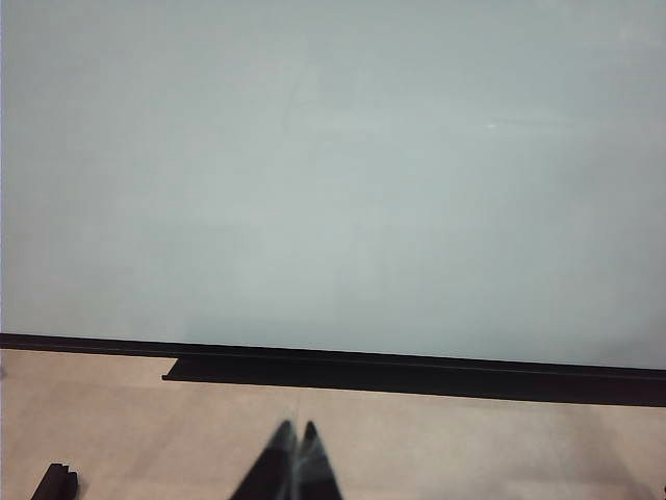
The camera sees the whiteboard located at [334, 168] at a depth of twenty-one inches.
The camera sees the point at [87, 397] at a depth of twenty-two inches.
The camera sees the point at [161, 229] at a depth of twenty-three inches.
The camera sees the point at [118, 354] at a depth of twenty-five inches.
